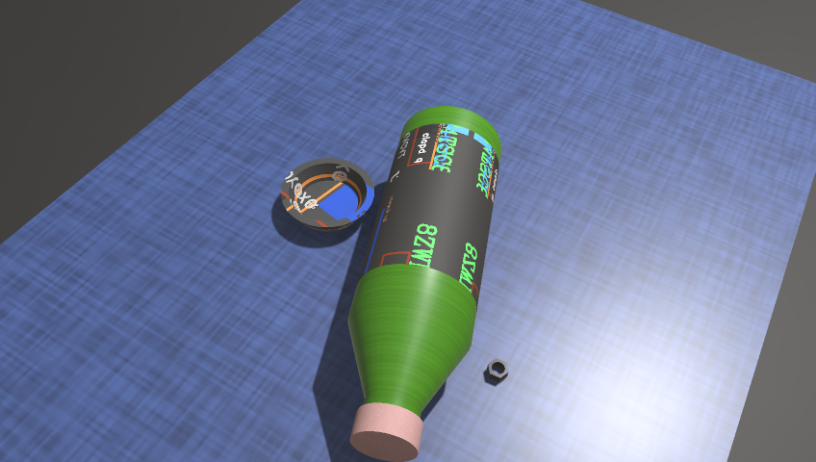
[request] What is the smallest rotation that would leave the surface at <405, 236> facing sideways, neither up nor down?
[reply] 71°
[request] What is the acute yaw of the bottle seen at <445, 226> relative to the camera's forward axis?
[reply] 8°
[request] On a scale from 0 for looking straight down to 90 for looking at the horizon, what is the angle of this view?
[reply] 39°
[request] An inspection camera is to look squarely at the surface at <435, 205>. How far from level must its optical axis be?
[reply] 88°
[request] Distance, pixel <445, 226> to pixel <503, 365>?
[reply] 8 cm
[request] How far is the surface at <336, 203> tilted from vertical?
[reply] 90°
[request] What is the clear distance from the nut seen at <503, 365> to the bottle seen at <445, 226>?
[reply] 2 cm
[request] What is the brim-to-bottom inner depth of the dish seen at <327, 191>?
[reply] 1 cm
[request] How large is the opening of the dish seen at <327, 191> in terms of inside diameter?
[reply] 5 cm
